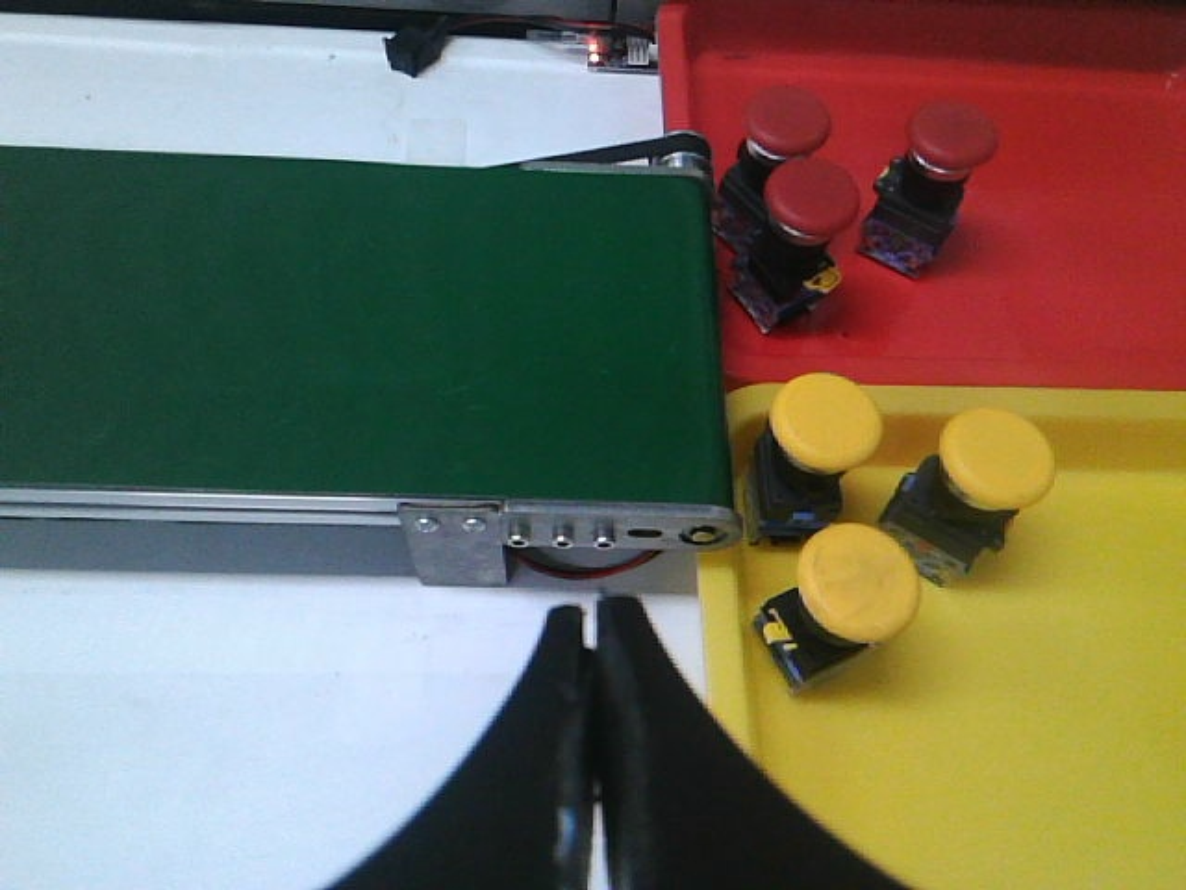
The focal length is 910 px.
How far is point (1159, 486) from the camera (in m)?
0.390
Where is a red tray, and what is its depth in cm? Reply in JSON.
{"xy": [1057, 286], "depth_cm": 44.3}
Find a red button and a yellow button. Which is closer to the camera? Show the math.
Red button: pixel (788, 121), depth ≈ 38.3 cm
Yellow button: pixel (858, 579), depth ≈ 28.2 cm
Compare the depths: 28.2 < 38.3
Closer: yellow button
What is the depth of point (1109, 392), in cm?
37.7
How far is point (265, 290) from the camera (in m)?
0.335
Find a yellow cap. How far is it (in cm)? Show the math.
Location: (825, 421)
Edges: (787, 384), (863, 460)
Size in pixels = sqrt((863 - 787)^2 + (460 - 384)^2) = 107 px
Actual size ≈ 3.6 cm
Distance = focal length * actual size / size in pixels = 910 * 3.6 / 107 = 30.6 cm
